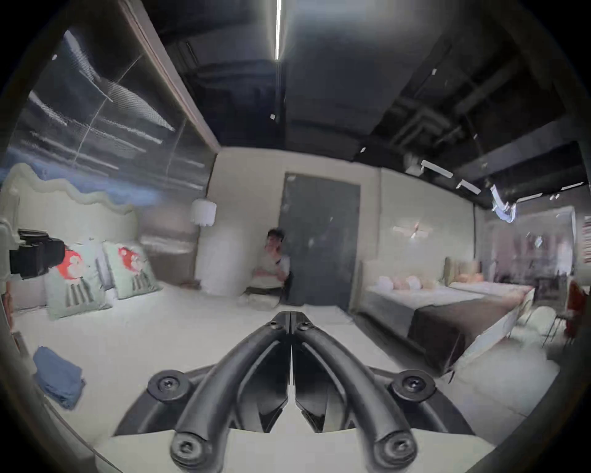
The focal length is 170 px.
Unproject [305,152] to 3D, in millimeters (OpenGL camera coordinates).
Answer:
(188, 1612, -3084)

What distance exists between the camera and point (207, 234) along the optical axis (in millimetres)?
2814

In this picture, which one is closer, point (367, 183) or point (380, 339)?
point (380, 339)

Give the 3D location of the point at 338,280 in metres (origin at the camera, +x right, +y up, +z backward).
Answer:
(0.747, -0.758, -2.963)

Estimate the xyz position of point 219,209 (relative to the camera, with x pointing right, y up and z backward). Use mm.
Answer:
(-1331, 487, -2871)

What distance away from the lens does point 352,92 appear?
1499 millimetres

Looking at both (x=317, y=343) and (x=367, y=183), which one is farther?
(x=367, y=183)

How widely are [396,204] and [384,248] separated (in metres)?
0.949

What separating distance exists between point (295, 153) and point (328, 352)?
11.224ft

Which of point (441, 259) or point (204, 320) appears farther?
point (441, 259)

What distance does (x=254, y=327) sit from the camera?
84.8cm

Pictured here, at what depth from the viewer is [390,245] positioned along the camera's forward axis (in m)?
3.051

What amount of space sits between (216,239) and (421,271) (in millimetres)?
4107

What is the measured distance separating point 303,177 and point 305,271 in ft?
5.422

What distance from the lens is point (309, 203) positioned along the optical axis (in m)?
3.020

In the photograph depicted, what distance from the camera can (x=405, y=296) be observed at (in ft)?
6.454

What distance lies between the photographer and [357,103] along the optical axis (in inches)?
65.48

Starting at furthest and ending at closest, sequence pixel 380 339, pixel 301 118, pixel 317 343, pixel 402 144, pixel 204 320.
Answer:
pixel 402 144 → pixel 301 118 → pixel 380 339 → pixel 204 320 → pixel 317 343

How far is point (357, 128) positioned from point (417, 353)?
2.932 meters

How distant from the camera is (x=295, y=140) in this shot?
2755mm

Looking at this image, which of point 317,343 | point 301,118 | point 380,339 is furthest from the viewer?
point 301,118

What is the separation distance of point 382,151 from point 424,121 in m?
1.185

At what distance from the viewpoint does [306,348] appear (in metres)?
0.074
